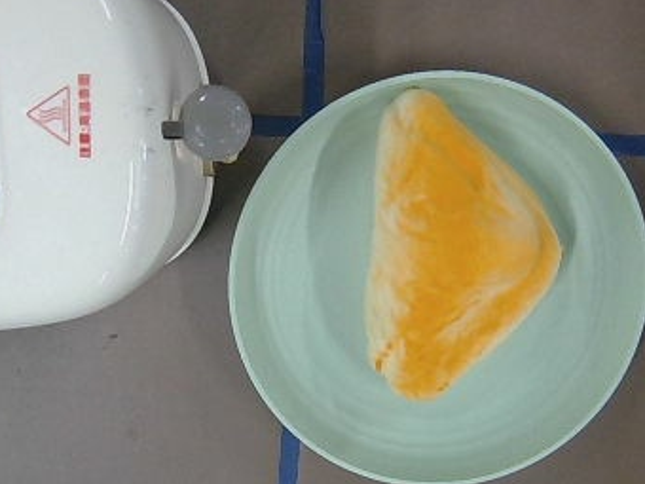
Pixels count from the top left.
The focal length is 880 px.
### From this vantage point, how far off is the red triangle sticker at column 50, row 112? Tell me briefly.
Approximately 268 mm.

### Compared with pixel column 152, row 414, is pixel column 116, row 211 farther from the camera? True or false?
false

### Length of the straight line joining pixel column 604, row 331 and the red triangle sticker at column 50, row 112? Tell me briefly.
About 288 mm apart.

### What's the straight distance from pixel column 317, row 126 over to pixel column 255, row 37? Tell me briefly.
Somewhere around 55 mm.

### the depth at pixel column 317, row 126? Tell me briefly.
Estimated at 406 mm.

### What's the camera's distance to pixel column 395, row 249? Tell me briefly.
It's 394 mm away.

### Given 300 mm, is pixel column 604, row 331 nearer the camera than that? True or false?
false

